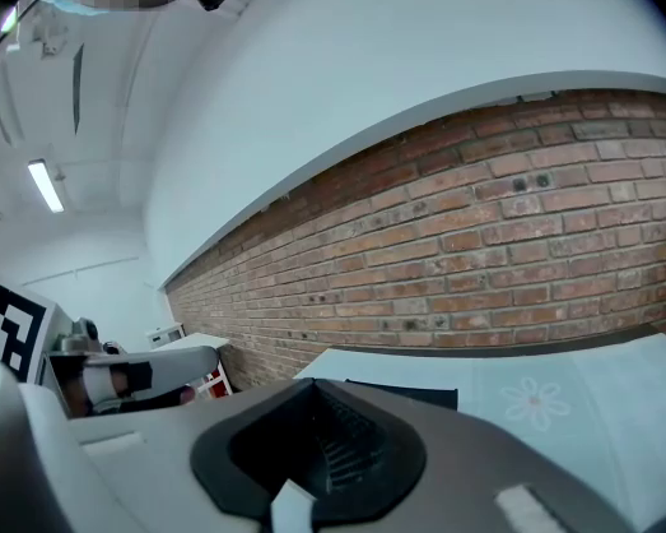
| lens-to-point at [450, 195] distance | 47 centimeters |
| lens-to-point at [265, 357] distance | 109 centimeters |
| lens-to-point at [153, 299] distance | 258 centimeters |
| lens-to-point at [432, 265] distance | 53 centimeters |
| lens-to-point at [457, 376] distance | 39 centimeters |
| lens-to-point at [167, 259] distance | 170 centimeters |
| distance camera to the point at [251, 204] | 73 centimeters |
